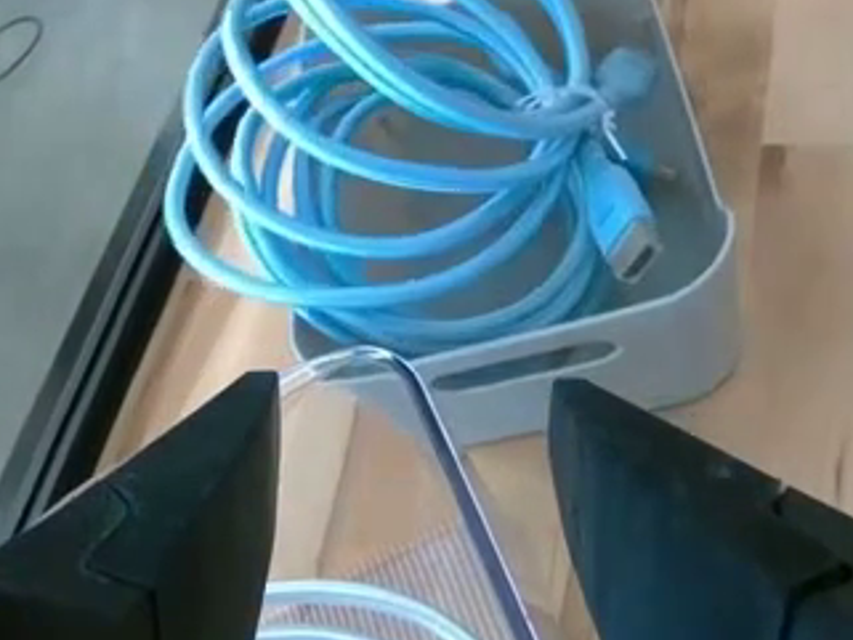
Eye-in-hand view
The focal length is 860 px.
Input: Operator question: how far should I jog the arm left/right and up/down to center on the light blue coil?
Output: 0.1cm to the left / 2.8cm up
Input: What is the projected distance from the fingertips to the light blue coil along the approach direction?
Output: 13.2cm
